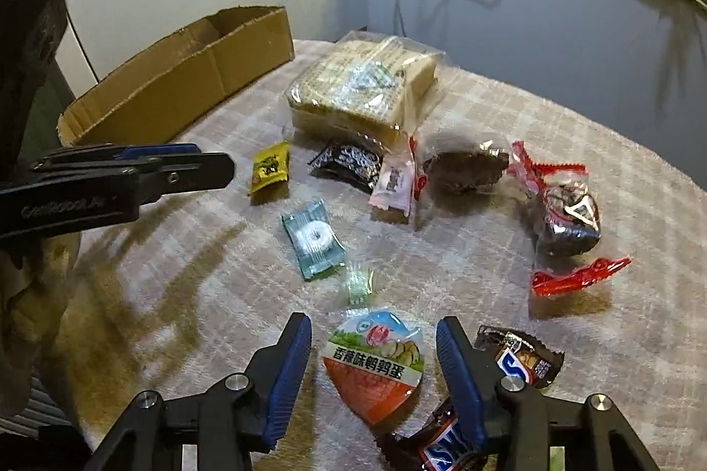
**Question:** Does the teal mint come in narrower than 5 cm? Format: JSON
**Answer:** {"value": true}

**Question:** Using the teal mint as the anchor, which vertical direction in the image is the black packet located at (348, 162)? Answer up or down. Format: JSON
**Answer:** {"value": "up"}

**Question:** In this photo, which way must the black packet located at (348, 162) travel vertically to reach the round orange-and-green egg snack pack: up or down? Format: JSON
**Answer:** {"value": "down"}

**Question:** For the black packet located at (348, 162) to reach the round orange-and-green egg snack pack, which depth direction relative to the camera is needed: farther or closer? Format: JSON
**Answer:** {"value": "closer"}

